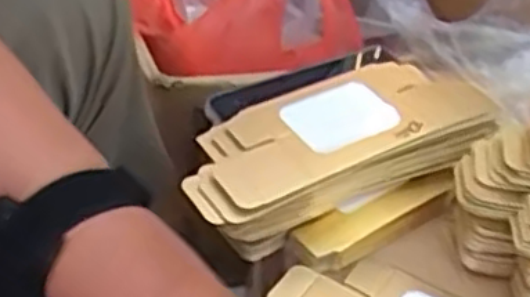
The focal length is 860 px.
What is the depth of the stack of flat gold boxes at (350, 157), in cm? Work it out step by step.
Edges: (202, 217), (472, 85)
Actual size ~ 20.0 cm
Apparent size = sqrt((472 - 202)**2 + (217 - 85)**2) = 301 px
Depth = focal length * actual size / apparent size = 860 * 20.0 / 301 = 57.1 cm
